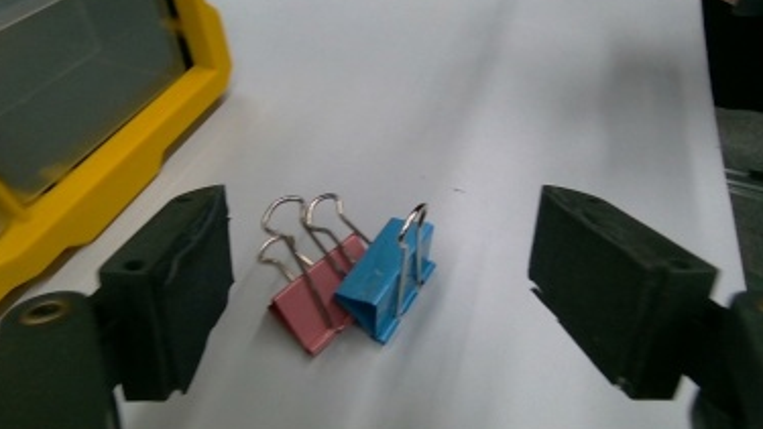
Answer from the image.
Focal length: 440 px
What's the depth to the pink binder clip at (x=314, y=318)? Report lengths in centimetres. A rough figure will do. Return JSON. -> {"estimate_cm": 16}
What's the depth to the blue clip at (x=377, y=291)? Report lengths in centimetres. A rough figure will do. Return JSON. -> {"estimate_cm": 15}
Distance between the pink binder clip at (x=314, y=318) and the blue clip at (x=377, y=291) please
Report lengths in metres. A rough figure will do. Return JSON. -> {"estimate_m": 0.03}
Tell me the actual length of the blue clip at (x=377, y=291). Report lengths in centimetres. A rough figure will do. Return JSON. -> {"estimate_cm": 4}
